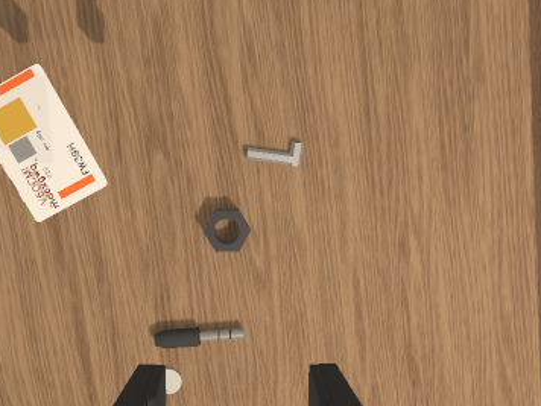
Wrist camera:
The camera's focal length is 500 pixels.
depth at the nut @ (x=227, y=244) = 315mm
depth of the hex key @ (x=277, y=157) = 316mm
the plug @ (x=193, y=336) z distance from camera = 322mm
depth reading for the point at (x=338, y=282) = 336mm
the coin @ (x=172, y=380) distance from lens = 335mm
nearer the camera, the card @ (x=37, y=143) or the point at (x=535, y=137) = The card @ (x=37, y=143)
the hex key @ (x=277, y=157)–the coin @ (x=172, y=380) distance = 166mm
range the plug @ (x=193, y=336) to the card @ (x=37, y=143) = 158mm
